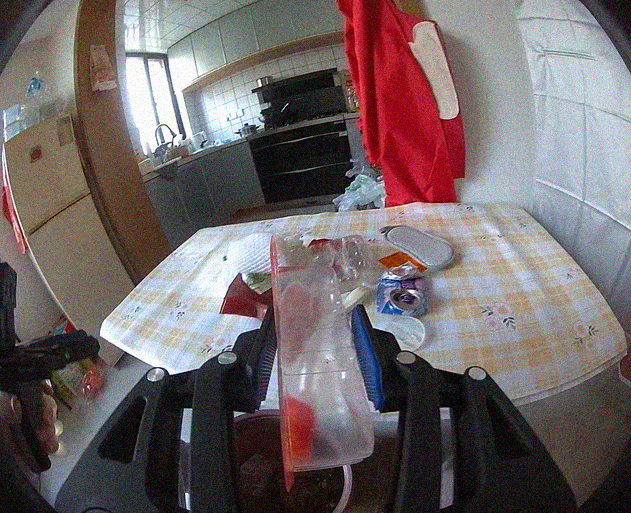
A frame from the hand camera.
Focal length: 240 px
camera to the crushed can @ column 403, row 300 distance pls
roughly 0.35 m
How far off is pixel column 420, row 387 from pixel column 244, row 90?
roughly 3.01 m
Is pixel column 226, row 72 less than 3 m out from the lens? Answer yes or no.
yes
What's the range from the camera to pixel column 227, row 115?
roughly 2.43 m
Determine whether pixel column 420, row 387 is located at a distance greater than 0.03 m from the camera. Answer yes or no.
yes
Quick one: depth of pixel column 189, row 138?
roughly 2.37 m
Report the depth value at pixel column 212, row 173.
roughly 2.00 m
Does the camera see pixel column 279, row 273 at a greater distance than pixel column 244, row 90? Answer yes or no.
no
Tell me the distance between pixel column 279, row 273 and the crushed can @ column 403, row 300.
roughly 0.26 m
